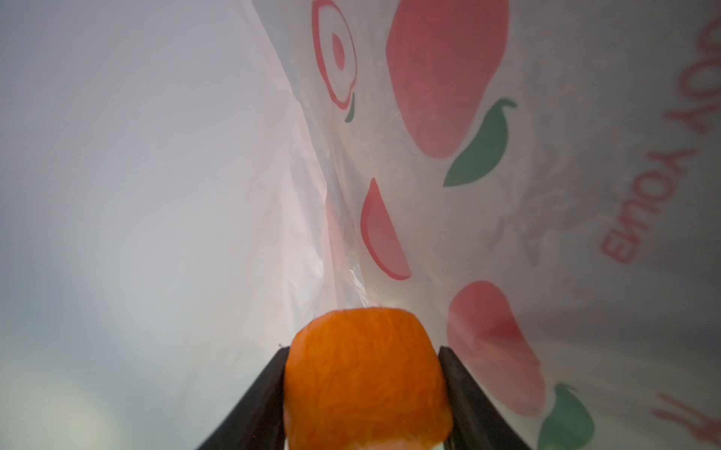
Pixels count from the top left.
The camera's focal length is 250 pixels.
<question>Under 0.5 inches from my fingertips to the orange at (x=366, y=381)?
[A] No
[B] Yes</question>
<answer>A</answer>
